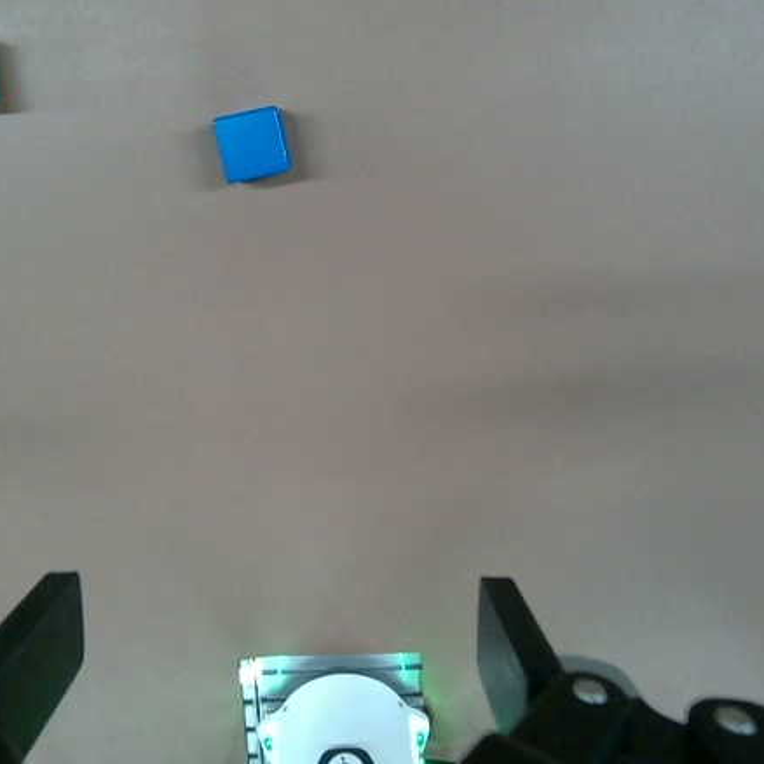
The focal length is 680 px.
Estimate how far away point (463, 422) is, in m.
0.64
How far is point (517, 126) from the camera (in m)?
0.56
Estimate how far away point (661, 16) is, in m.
0.54
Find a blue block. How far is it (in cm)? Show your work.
Pixel: (252, 135)
Opposite edges: (246, 113), (259, 178)
Size in pixels = sqrt((259 - 246)^2 + (178 - 113)^2) = 66 px
Real size ≈ 4.9 cm
Depth = focal length * real size / size in pixels = 680 * 4.9 / 66 = 50.5 cm
